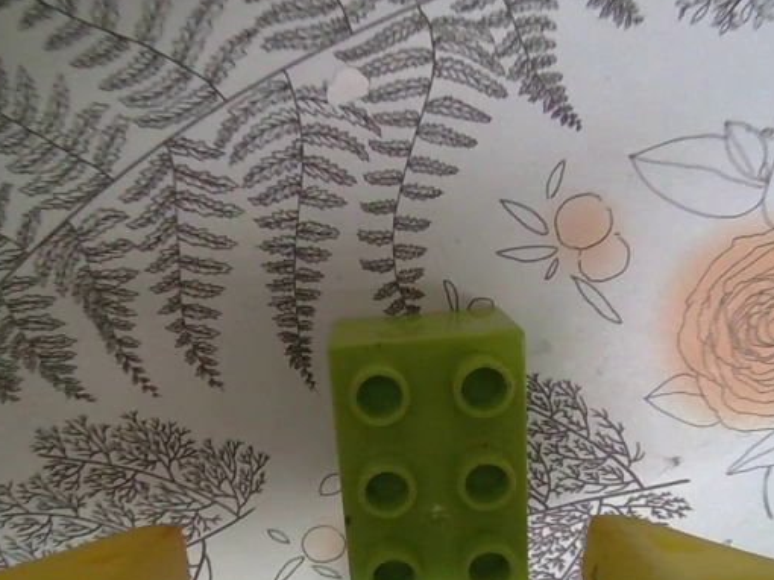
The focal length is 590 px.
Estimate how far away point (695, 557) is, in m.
0.07
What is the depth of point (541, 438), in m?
0.12
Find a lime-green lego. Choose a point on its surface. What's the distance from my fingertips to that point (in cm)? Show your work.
Where the fingertips would meet: at (385, 549), depth ≈ 9.4 cm
Lime-green lego: at (430, 486), depth ≈ 9.7 cm
Forward = object depth - fingertip depth = 9.7 - 9.4 = 0.3 cm
Right of the fingertips ≈ 0.7 cm
Down from the fingertips ≈ -0.9 cm
Distance = sqrt(forward^2 + right^2 + down^2) = sqrt(0.3^2 + 0.7^2 + (-0.9)^2) = 1.2 cm
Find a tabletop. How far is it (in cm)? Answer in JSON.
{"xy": [96, 166], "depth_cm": 10.5}
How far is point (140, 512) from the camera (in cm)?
12.0
